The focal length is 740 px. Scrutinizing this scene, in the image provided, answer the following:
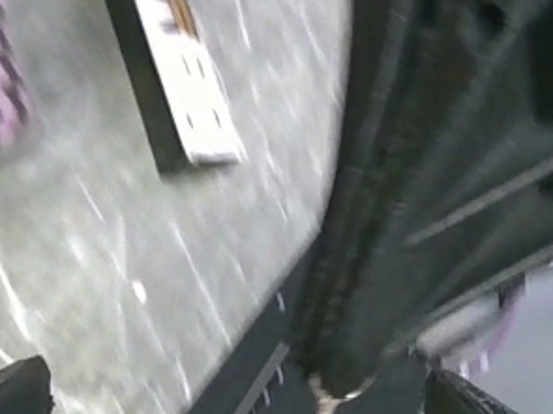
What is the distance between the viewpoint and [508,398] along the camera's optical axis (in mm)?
658

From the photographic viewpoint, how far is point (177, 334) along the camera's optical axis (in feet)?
1.564

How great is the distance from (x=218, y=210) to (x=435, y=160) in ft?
1.307

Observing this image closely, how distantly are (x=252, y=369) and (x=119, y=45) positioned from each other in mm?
248

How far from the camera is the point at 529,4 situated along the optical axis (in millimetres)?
133

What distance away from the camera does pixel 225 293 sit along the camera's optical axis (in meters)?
0.513

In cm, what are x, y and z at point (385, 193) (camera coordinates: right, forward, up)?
(2.2, 14.8, 0.2)

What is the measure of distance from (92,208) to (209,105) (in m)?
0.107

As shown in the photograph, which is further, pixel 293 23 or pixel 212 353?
pixel 293 23

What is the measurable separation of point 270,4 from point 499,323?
35.6 centimetres

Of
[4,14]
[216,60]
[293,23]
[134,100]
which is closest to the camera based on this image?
[4,14]

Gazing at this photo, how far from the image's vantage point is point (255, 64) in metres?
0.617

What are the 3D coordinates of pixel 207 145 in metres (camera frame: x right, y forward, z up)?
(-0.047, 0.499, 0.040)

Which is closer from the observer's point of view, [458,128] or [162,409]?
[458,128]

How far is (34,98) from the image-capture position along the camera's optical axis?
0.478 metres

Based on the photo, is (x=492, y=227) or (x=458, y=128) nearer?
(x=458, y=128)

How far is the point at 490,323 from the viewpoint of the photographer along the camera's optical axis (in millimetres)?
677

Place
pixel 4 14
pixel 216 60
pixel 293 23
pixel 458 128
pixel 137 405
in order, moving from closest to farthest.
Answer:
pixel 458 128 < pixel 137 405 < pixel 4 14 < pixel 216 60 < pixel 293 23

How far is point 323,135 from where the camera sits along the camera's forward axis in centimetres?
63.6

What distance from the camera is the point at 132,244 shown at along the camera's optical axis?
481 mm

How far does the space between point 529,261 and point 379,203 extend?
0.046 m

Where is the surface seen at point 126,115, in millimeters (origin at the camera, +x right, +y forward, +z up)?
(-104, 518, 63)

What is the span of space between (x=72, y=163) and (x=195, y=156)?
80 mm
